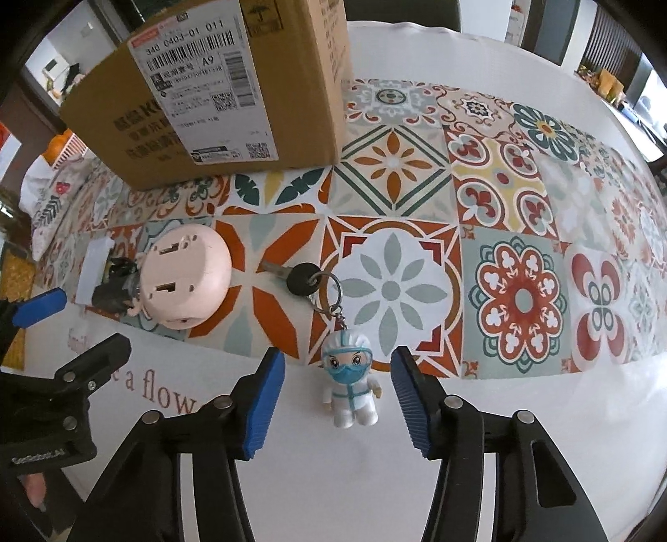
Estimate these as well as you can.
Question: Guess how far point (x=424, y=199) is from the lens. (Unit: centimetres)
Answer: About 16.5 centimeters

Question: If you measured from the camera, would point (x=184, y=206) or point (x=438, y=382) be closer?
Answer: Point (x=438, y=382)

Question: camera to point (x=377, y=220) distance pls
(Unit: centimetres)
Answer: About 16.5 centimeters

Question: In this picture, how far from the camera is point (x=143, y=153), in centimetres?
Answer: About 14.9 centimeters

